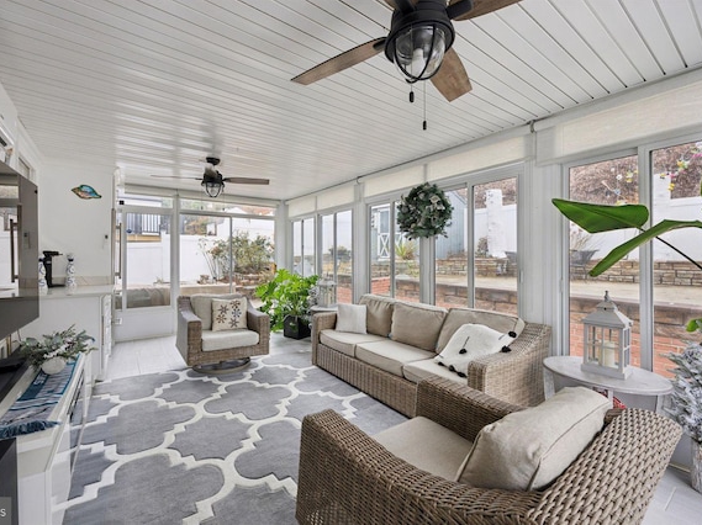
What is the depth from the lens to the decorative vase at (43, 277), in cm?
343.8
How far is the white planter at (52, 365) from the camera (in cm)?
203.7
